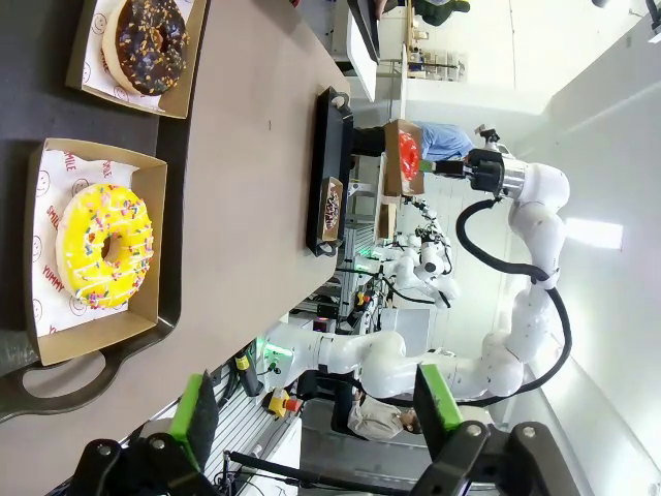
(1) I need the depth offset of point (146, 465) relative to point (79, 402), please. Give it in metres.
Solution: Approximately -0.14 m
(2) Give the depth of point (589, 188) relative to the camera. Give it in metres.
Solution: Approximately 2.68 m
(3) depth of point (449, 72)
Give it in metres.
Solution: Approximately 3.79 m
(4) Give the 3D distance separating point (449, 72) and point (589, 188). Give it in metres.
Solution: Approximately 2.07 m
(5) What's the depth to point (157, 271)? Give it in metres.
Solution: Approximately 0.30 m
